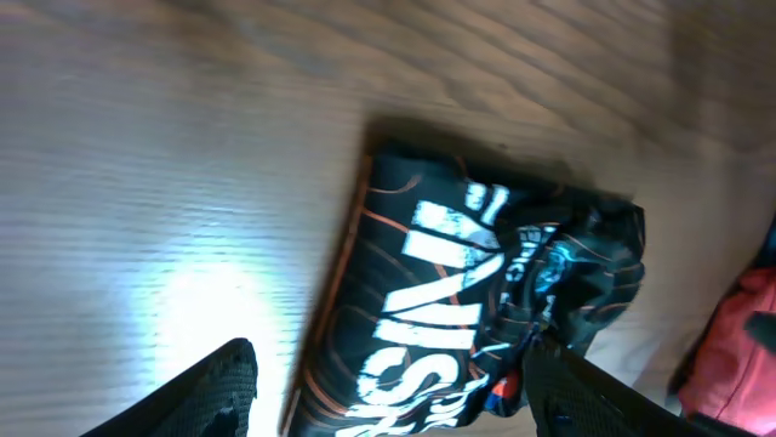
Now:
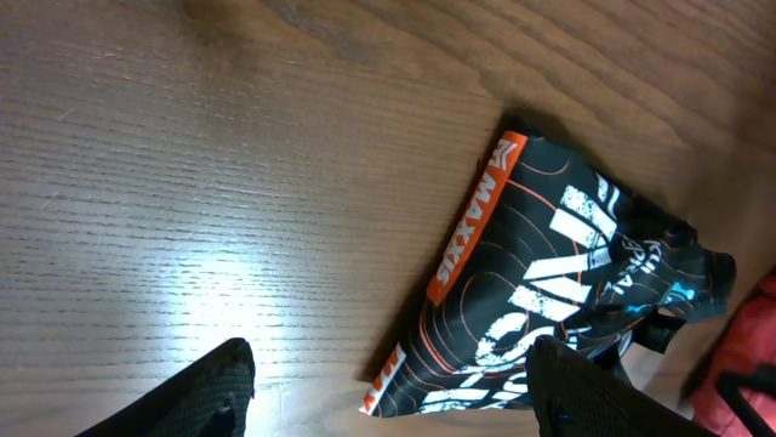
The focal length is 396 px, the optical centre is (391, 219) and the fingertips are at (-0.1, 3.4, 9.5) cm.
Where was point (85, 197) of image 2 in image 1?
[50, 222]
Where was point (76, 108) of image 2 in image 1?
[39, 133]
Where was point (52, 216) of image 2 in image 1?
[17, 243]
